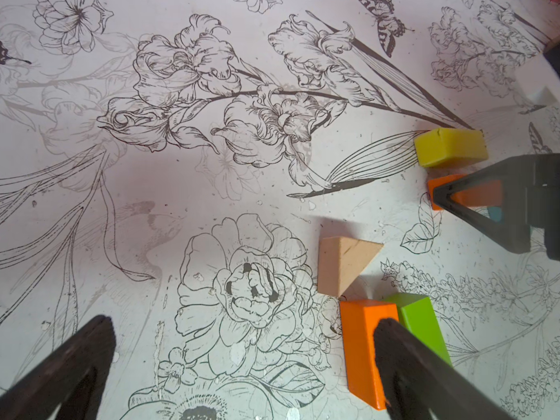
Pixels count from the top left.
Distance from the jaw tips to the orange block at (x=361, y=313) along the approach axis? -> 2.8 in
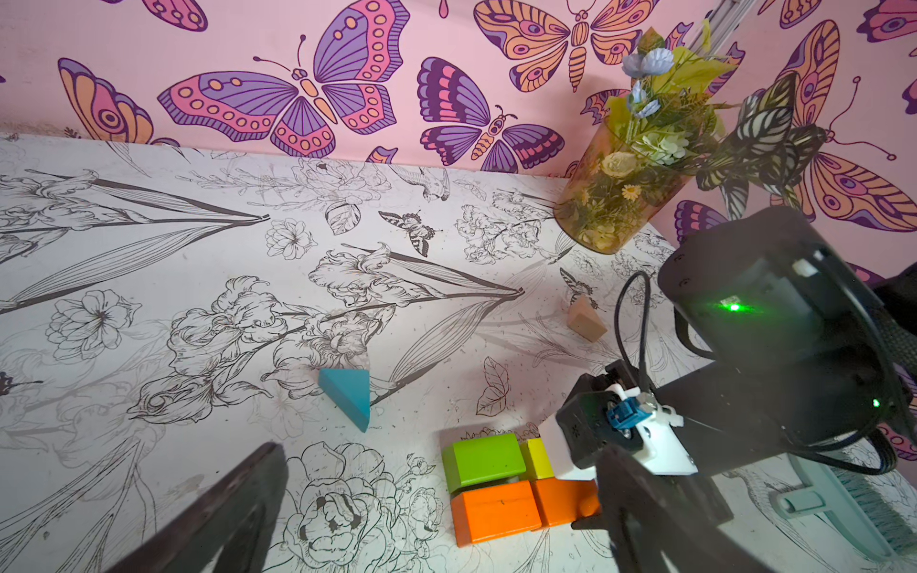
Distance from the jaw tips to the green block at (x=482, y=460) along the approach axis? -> 4.3 in
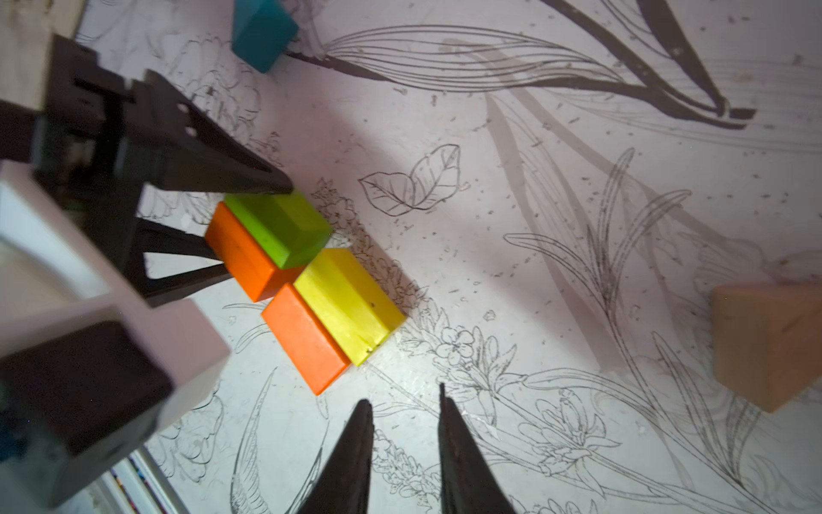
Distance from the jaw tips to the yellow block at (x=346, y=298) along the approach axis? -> 2.8 in
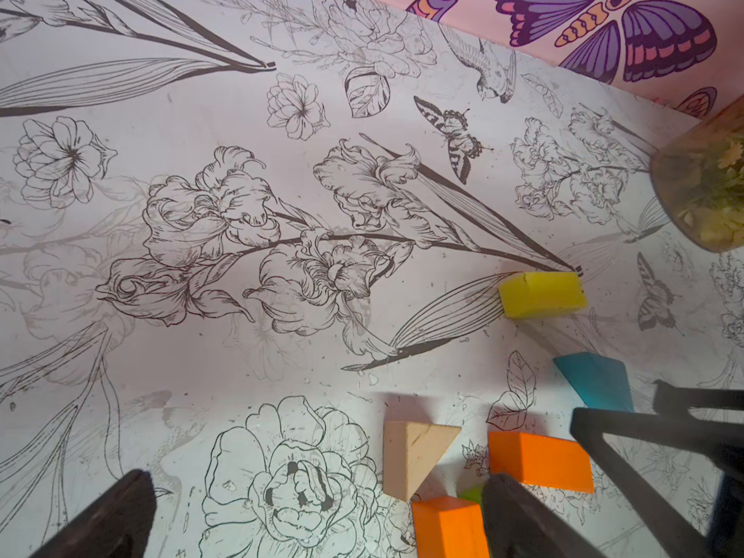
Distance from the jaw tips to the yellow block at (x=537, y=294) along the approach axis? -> 7.3 in
